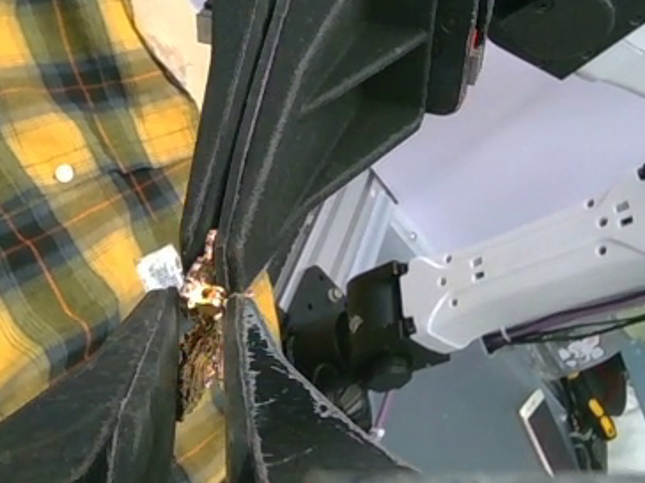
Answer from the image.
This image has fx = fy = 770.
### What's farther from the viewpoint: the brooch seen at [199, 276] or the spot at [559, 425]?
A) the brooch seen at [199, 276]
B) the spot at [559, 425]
B) the spot at [559, 425]

